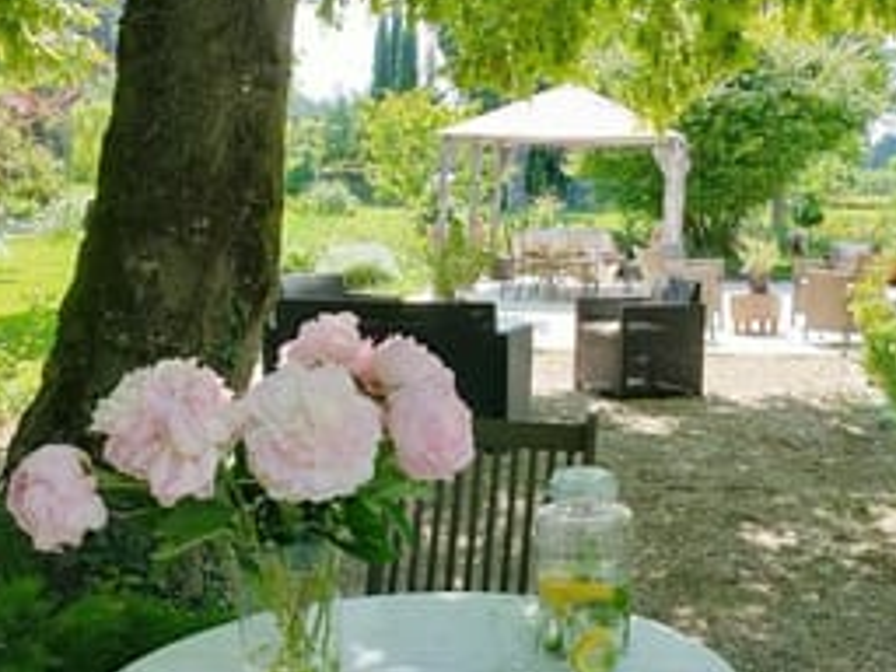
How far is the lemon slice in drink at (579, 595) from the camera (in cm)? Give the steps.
Endpoints: (537, 593), (621, 593)
Real size ≈ 13.1 cm
Apparent size = 621 - 537 = 84 px
Focal length ≈ 1240 px
Distance from the camera = focal length × real size / apparent size = 1240 × 13.1 / 84 = 193.4 cm
